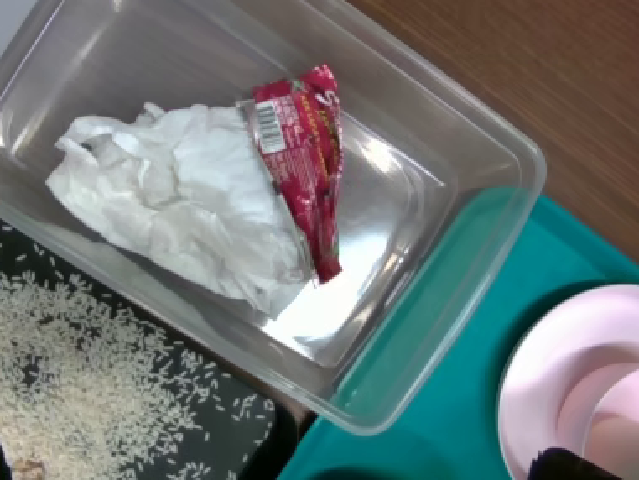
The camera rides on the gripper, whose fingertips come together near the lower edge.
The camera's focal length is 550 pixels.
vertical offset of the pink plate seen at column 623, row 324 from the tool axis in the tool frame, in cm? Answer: The up/down move of the end effector in its own frame that lines it up with the pink plate seen at column 623, row 324 is 13.5 cm down.
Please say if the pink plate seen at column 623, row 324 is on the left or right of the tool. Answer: From the hand's current position, the pink plate seen at column 623, row 324 is to the right.
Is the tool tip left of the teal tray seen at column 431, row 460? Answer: yes
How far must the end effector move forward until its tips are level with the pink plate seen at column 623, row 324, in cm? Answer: The fingertips would draw even with the pink plate seen at column 623, row 324 after a forward move of 27.4 cm.
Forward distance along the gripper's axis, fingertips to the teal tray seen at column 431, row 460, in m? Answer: The gripper's remaining advance to be level with the teal tray seen at column 431, row 460 is 0.231 m.
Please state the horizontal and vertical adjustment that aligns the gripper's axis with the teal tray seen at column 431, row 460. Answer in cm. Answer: The in-plane displacement from the gripper axis to the teal tray seen at column 431, row 460 amounts to 11.8 cm right and 22.6 cm down.
